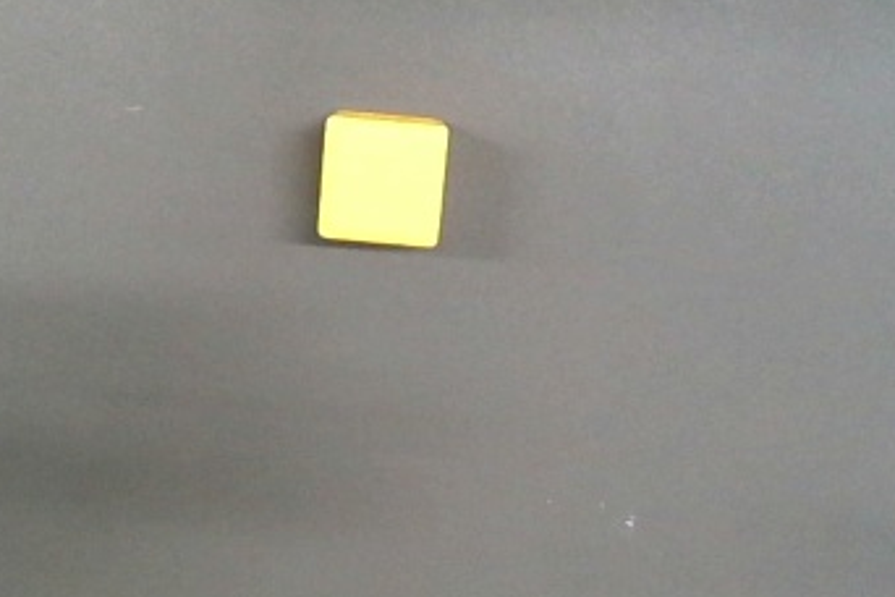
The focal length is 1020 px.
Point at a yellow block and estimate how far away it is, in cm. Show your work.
Position in the image: (386, 158)
Edges: (377, 241), (389, 113)
Span in pixels = sqrt((389 - 377)**2 + (241 - 113)**2) = 129 px
True span ~ 5.3 cm
Depth = focal length * true span / span in pixels = 1020 * 5.3 / 129 = 41.9 cm
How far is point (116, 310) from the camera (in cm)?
48.4
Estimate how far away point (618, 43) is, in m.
0.452
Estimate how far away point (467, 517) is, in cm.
50.6
